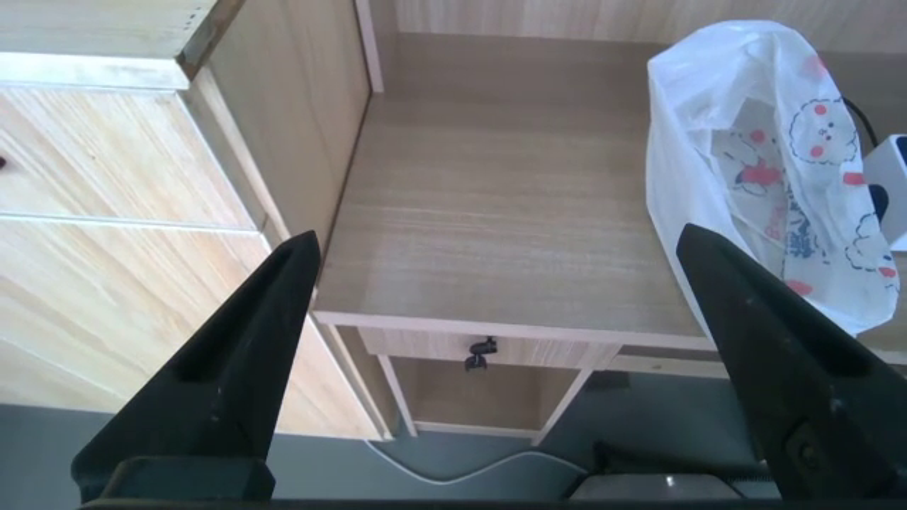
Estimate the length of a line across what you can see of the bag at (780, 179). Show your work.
True size ≈ 19.7 cm
Edge pixels: (650, 217), (860, 157)
Size in the image = √((860 - 650)² + (217 - 157)²) = 218 px
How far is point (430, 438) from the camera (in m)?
1.006
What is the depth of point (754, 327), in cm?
9.5
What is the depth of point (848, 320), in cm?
35.7
